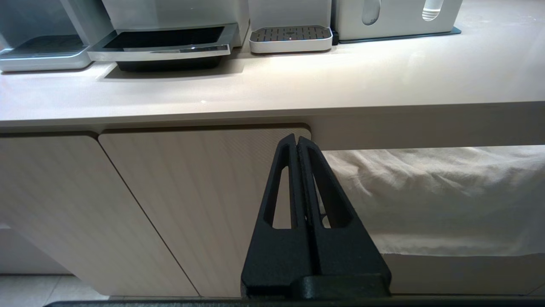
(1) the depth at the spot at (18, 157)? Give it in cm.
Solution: 57.1
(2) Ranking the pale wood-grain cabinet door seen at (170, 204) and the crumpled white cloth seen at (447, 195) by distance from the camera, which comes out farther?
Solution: crumpled white cloth
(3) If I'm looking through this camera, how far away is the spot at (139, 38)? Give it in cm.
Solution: 60.5
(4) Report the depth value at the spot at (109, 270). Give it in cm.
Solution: 96.7
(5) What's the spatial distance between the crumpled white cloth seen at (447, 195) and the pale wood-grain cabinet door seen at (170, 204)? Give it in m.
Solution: 0.737
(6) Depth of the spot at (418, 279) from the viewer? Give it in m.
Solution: 0.943
